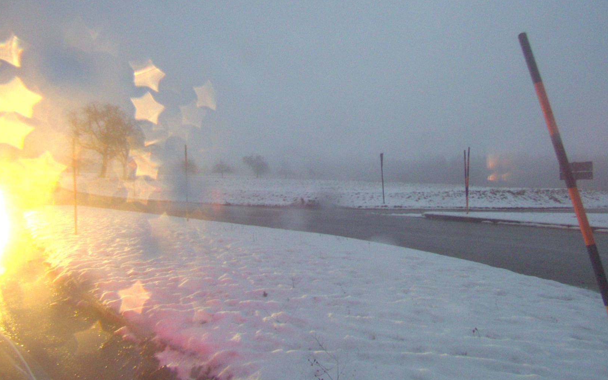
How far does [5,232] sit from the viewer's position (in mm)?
11011

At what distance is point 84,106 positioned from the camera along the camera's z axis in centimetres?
4387

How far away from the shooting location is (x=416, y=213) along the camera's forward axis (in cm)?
1657

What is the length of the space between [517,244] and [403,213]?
801 centimetres

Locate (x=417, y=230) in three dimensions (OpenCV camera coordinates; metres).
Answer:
(3.10, 1.07, 10.03)

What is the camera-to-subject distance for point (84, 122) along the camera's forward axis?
1883 inches

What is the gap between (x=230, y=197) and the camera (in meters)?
26.0

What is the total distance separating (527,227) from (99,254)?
1132cm

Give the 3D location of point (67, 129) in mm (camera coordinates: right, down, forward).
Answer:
(-26647, -6629, 42765)

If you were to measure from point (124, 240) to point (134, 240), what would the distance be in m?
0.32

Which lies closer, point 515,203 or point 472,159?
point 472,159

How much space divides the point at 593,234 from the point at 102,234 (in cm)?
1271

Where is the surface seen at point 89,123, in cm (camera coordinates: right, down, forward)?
(-2549, -779, 4504)

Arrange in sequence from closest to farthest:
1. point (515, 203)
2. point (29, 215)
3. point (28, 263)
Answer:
1. point (28, 263)
2. point (29, 215)
3. point (515, 203)

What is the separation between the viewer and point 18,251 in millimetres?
8101

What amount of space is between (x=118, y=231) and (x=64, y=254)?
7.55 ft

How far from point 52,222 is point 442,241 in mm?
11436

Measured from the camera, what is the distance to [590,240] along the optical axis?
832cm

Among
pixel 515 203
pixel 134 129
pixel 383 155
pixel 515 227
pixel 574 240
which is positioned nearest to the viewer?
pixel 574 240

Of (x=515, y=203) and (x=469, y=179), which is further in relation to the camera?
(x=515, y=203)

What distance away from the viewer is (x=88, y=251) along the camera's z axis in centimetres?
736

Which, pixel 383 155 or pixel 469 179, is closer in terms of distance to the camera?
pixel 469 179

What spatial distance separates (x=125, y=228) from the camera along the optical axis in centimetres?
982
